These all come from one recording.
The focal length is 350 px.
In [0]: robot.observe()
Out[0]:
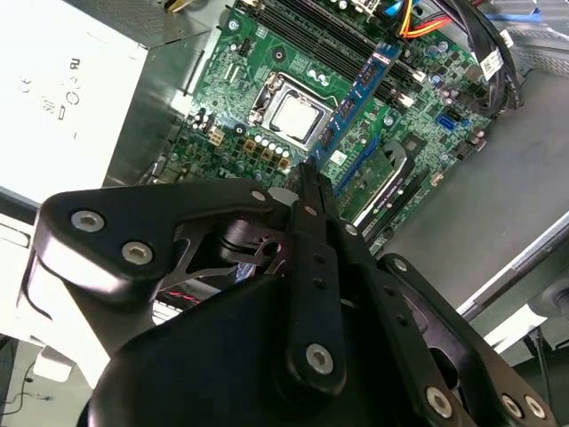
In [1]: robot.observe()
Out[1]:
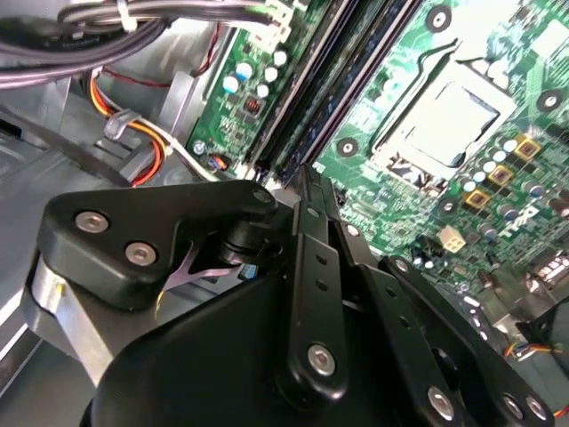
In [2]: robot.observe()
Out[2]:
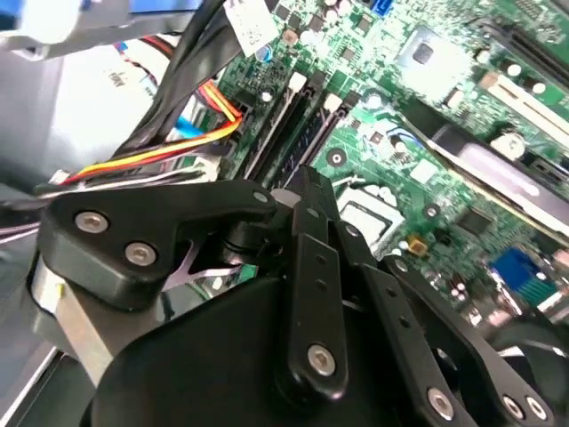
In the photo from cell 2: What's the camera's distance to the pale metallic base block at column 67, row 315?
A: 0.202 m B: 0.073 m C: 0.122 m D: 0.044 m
B

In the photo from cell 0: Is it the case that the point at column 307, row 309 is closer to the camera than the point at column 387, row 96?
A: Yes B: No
A

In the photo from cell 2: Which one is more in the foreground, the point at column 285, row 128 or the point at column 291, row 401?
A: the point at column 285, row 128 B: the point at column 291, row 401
B

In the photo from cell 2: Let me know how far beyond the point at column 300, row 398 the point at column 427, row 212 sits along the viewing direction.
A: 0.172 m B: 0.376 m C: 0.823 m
A

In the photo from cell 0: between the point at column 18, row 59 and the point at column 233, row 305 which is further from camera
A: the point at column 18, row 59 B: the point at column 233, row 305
A

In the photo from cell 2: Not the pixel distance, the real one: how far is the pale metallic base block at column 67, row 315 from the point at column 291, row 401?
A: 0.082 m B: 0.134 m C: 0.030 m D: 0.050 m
D

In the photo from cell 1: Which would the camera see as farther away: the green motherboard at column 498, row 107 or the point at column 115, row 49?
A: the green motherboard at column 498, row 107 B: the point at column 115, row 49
A

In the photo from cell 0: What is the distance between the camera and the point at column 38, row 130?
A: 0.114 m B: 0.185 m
B

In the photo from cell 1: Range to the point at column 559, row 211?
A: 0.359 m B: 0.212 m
B

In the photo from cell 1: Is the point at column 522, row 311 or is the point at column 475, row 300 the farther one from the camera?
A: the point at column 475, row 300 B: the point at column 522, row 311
A

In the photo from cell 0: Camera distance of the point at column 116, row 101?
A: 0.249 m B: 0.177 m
B

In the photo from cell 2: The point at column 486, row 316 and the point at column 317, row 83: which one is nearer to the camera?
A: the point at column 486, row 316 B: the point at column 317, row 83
B

